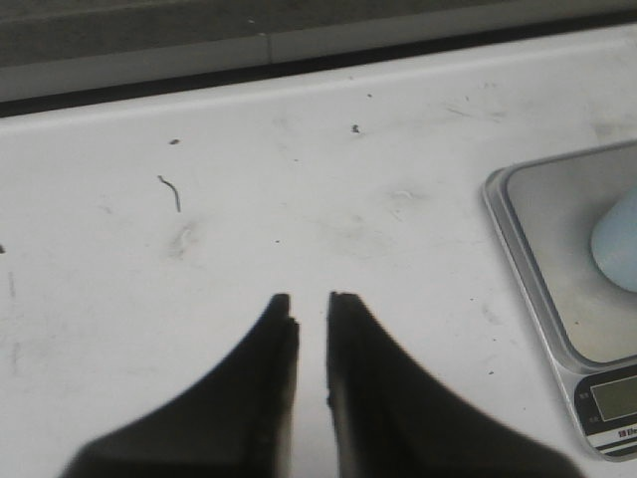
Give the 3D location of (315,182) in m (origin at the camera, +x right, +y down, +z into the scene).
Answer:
(-0.003, -0.027, 0.381)

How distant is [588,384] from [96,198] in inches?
14.20

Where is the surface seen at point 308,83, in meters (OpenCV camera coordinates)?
(-0.010, -0.114, 0.416)

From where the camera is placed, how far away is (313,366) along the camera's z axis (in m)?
0.33

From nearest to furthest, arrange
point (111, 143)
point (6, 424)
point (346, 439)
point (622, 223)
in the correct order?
1. point (346, 439)
2. point (622, 223)
3. point (6, 424)
4. point (111, 143)

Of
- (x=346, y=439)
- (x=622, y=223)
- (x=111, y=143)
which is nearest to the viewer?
(x=346, y=439)

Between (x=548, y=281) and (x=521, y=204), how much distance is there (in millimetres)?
55

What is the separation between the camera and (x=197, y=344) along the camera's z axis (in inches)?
12.97

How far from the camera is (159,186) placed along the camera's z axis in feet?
1.23

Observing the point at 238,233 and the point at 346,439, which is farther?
the point at 238,233

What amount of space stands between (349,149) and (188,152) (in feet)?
0.42

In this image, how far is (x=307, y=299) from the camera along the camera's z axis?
0.34 meters

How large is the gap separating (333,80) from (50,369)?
11.90 inches

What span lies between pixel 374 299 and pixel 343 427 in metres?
0.25

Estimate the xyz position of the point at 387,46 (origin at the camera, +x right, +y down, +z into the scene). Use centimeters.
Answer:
(5.9, -14.9, 42.7)

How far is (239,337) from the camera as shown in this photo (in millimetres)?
332

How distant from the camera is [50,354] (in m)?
0.32

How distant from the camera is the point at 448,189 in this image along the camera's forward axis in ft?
1.26

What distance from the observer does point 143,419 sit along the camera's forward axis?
68mm

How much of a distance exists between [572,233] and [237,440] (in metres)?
0.32

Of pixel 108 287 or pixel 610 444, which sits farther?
pixel 108 287

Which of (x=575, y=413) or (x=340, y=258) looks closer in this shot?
(x=575, y=413)

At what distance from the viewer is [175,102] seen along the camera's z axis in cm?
40.4
